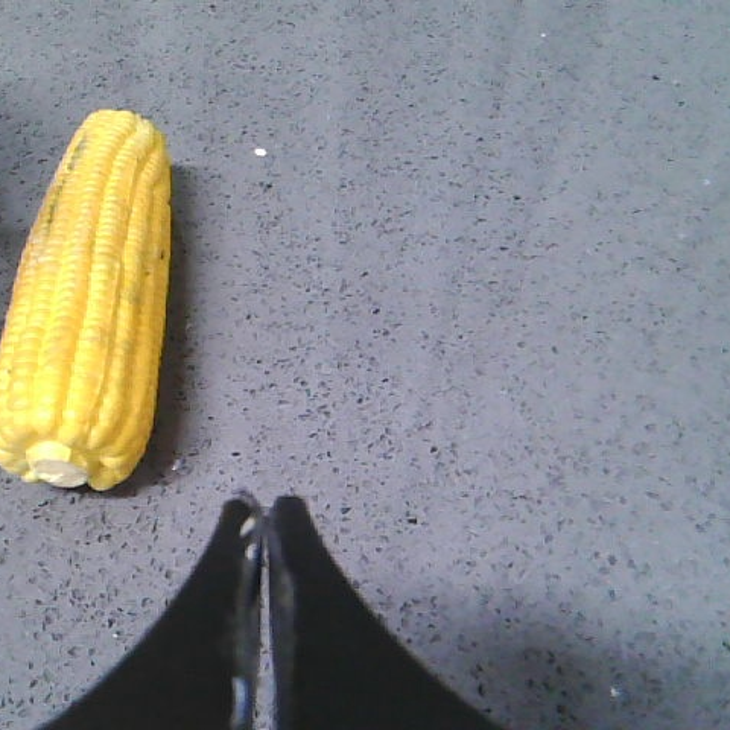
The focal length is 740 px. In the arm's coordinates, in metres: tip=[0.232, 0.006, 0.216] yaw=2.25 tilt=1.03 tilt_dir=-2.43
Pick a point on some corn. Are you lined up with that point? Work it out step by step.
Corn: pixel (72, 380)
Spot straight below the gripper: (296, 716)
Offset right in the picture: about -0.057 m
Offset up in the picture: about 0.079 m
Picture right, in the arm's axes = (cos(yaw), sin(yaw)) = (cos(2.25), sin(2.25)) = (-0.628, 0.778)
Picture up, in the arm's axes = (-sin(yaw), cos(yaw)) = (-0.778, -0.628)
Move = offset right * picture right + offset up * picture up = -0.057 * (-0.628, 0.778) + 0.079 * (-0.778, -0.628) = (-0.026, -0.094) m
New position = tip + move = (0.232, 0.006) + (-0.026, -0.094) = (0.206, -0.088) m
Length of the move = sqrt((-0.026)^2 + (-0.094)^2) = 0.098 m
Lined up (within 0.02 m)? 0.098 >= 0.02, so no
